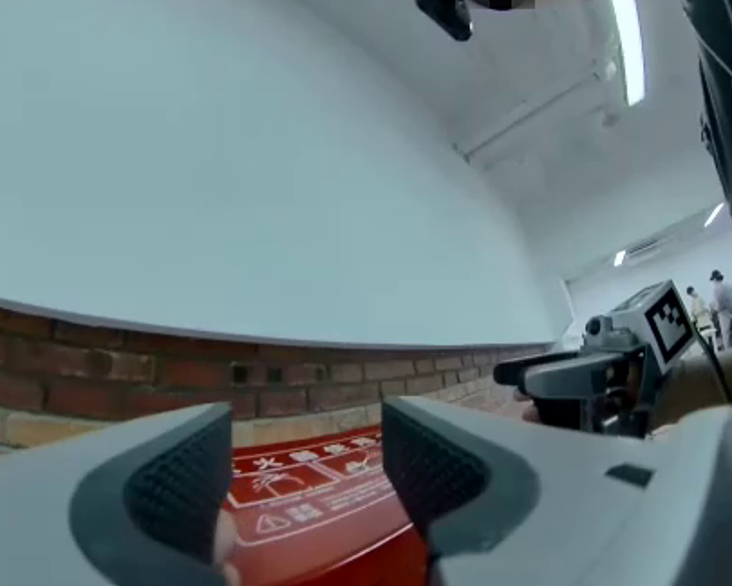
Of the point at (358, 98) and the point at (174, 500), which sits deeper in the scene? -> the point at (358, 98)
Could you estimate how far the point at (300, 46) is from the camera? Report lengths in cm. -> 78.9 cm
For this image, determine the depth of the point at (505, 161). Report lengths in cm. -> 259.0 cm
